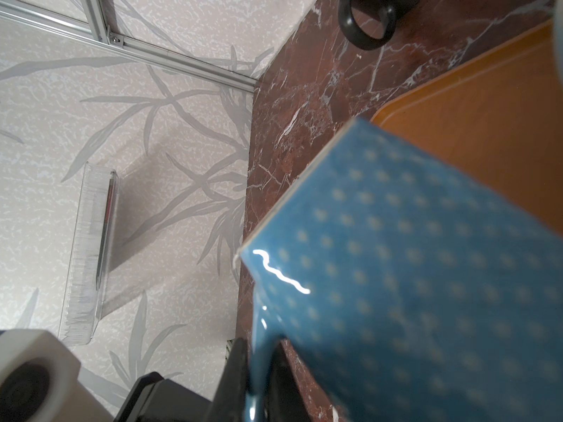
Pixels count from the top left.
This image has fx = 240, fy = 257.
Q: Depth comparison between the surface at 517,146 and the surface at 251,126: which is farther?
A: surface at 251,126
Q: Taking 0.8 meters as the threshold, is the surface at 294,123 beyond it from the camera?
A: no
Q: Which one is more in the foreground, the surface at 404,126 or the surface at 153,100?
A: surface at 404,126
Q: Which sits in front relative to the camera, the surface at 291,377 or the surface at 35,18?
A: surface at 291,377
